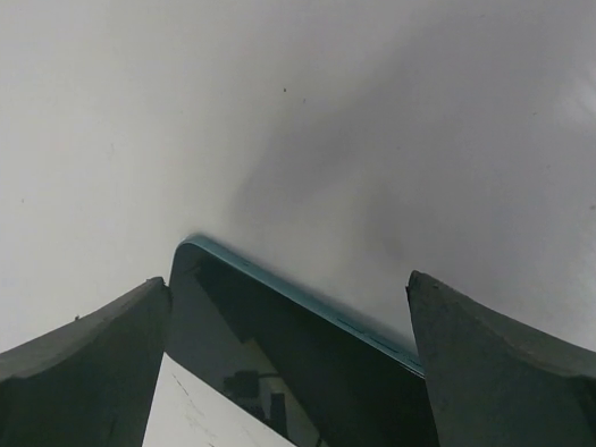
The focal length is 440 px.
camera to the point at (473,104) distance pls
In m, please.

0.133 metres.

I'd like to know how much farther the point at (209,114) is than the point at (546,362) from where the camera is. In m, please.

0.102 metres.

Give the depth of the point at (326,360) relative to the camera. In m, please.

0.177 metres.

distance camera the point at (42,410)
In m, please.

0.072 metres.

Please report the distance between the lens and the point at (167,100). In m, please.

0.182 metres.

